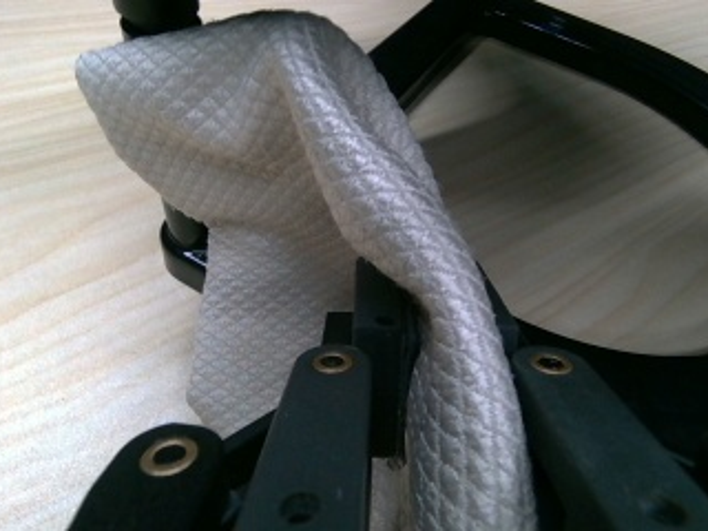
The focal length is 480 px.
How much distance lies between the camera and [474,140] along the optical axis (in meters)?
0.216

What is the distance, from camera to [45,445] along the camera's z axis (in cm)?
11.9

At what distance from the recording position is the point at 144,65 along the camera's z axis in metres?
0.093

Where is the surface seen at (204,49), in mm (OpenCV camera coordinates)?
(-28, -41, 91)

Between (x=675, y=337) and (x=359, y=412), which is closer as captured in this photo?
(x=359, y=412)

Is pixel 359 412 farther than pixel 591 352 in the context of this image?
No

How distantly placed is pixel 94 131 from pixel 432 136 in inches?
5.45

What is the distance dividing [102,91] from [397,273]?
70 millimetres

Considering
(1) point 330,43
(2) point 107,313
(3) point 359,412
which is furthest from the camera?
(2) point 107,313

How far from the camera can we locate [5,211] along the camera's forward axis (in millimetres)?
161

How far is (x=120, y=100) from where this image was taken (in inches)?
3.81

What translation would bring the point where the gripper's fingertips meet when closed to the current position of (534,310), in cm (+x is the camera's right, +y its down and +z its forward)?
(4.8, 0.8, 4.8)

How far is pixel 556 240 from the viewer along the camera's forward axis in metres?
0.183

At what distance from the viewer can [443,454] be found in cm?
6.7

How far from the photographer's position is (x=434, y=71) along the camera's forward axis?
24.2 centimetres

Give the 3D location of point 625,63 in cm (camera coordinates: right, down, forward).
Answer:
(14.8, -11.0, 25.5)

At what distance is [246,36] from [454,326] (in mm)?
65

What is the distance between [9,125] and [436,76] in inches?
7.42

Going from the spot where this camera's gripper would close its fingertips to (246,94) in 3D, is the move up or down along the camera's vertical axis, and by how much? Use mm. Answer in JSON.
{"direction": "up", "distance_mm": 40}

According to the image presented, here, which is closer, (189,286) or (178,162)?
(178,162)

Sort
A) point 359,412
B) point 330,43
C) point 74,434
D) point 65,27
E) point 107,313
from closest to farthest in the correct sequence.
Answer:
point 359,412 → point 330,43 → point 74,434 → point 107,313 → point 65,27

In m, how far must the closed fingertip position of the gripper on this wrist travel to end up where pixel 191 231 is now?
0.064

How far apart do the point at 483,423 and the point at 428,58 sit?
0.685 feet

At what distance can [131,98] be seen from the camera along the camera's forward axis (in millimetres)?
96

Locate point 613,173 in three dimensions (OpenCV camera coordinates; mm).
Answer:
(119, -42, 214)

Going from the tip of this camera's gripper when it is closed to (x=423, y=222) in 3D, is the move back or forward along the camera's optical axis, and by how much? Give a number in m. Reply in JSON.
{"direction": "back", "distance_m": 0.033}

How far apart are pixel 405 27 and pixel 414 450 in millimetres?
228
